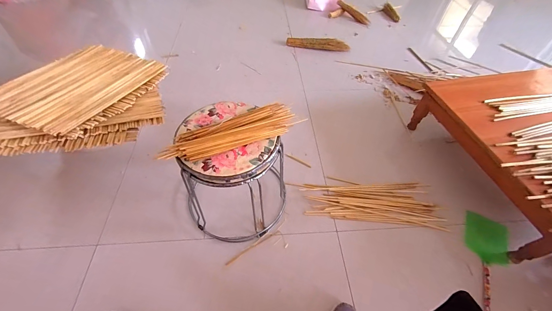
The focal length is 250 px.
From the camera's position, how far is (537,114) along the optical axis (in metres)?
0.893

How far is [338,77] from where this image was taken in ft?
4.706

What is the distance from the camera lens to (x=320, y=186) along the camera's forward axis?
978 mm

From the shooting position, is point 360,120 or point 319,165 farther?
point 360,120

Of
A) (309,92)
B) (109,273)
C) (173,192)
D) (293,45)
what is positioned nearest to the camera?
(109,273)

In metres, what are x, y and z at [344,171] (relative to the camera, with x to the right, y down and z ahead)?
(0.276, 0.066, 1.011)

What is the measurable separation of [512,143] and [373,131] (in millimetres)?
458

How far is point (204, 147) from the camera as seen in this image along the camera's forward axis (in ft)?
2.004

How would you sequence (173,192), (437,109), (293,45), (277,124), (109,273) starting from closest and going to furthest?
1. (277,124)
2. (109,273)
3. (173,192)
4. (437,109)
5. (293,45)

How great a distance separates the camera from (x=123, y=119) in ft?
2.936

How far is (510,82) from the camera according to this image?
1.027m

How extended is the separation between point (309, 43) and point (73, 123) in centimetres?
133.1

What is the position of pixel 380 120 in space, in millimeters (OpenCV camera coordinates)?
(491, -166, 1167)

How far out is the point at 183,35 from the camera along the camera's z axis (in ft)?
5.374

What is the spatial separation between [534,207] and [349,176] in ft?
1.718

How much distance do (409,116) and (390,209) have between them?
0.534 m

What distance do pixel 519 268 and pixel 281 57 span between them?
1.438 metres

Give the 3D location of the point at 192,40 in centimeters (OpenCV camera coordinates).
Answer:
(-54.5, -74.8, 162.7)

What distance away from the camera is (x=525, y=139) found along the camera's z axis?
0.826m

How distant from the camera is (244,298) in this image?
73.1 cm

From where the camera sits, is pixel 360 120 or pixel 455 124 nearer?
pixel 455 124

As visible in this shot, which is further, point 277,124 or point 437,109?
point 437,109

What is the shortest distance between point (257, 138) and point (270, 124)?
0.181 feet
